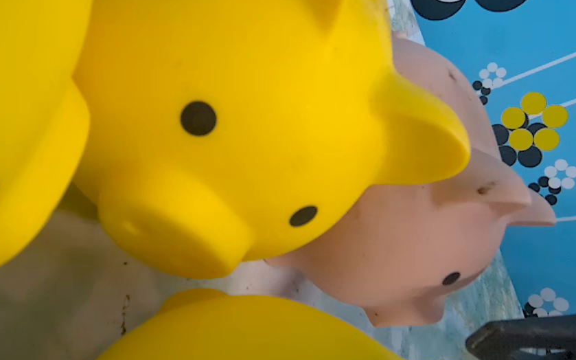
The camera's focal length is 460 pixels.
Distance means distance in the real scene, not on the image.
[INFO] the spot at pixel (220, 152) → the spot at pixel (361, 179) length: 0.041 m.
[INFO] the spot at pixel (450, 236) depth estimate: 0.174 m.
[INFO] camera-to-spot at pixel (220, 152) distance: 0.103 m.
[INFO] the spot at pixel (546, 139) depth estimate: 0.630 m.
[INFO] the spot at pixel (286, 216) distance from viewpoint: 0.117 m.
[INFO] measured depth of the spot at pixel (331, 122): 0.107 m.
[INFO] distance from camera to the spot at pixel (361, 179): 0.125 m.
